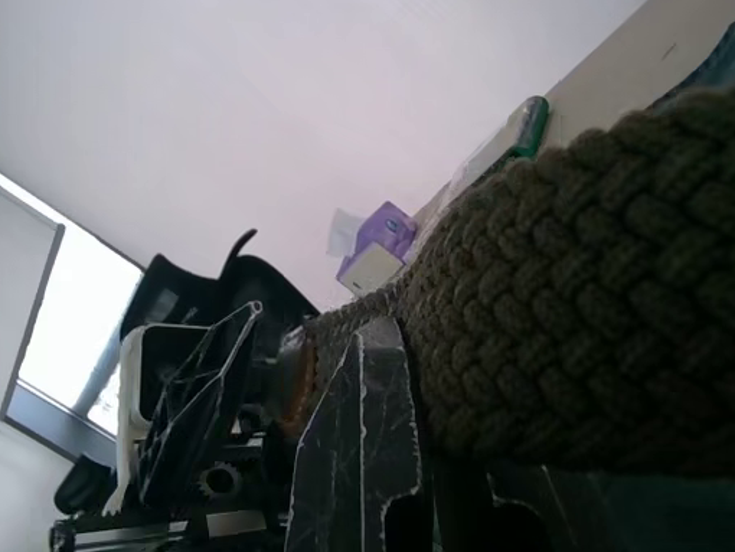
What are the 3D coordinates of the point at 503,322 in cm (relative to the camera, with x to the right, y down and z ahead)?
(1.6, 0.5, 6.6)

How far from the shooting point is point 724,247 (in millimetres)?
55

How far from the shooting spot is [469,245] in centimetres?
7.5

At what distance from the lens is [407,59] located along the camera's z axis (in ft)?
3.040

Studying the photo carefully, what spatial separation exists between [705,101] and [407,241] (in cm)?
77.7

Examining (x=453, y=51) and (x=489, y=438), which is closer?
(x=489, y=438)

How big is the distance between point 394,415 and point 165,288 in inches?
45.43

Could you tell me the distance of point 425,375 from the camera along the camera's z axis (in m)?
0.074

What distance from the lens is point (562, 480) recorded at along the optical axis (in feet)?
0.215

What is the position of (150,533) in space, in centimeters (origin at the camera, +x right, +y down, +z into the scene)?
(-6.0, 7.1, 15.7)

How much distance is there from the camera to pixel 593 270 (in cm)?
6.0

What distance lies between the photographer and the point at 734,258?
5.5cm

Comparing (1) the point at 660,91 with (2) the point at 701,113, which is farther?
(1) the point at 660,91

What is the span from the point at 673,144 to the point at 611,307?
19 mm

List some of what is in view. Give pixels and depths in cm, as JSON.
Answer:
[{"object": "belt", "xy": [607, 349], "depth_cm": 5.9}]

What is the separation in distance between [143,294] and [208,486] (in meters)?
1.077

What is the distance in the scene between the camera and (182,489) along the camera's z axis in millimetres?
163

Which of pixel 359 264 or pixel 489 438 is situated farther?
pixel 359 264
